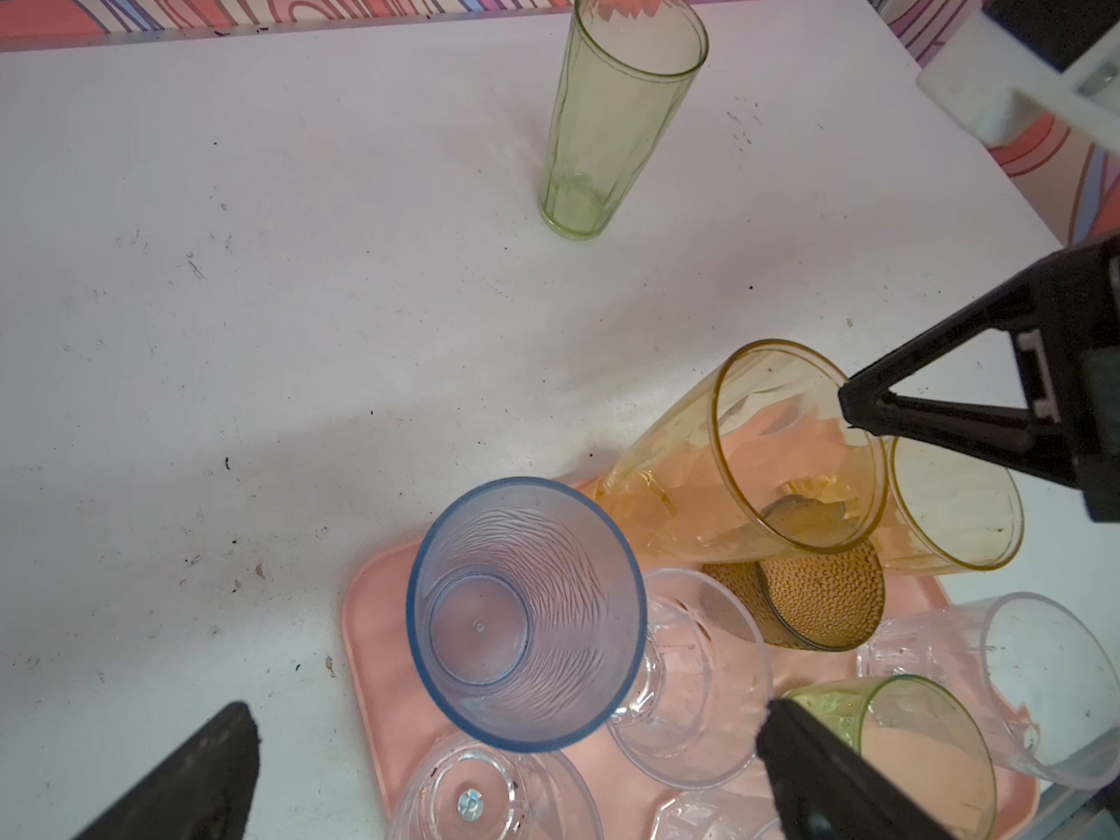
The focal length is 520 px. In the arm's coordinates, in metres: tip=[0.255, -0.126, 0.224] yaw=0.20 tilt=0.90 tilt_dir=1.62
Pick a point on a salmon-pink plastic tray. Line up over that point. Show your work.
Salmon-pink plastic tray: pixel (404, 720)
Where the gripper would land: (460, 720)
Offset right in the picture: about -0.014 m
Offset up in the picture: about -0.005 m
Picture right, in the arm's axes = (cos(yaw), sin(yaw)) = (cos(0.20), sin(0.20)) = (0.980, 0.199)
Picture up, in the arm's axes = (-sin(yaw), cos(yaw)) = (-0.199, 0.980)
Move = offset right * picture right + offset up * picture up = -0.014 * (0.980, 0.199) + (-0.005) * (-0.199, 0.980) = (-0.013, -0.008) m
New position = tip + move = (0.255, -0.126) + (-0.013, -0.008) = (0.242, -0.134) m
Distance to move = sqrt((-0.013)^2 + (-0.008)^2) = 0.015 m
Lined up before moving (within 0.02 m)? 0.015 < 0.02, so yes
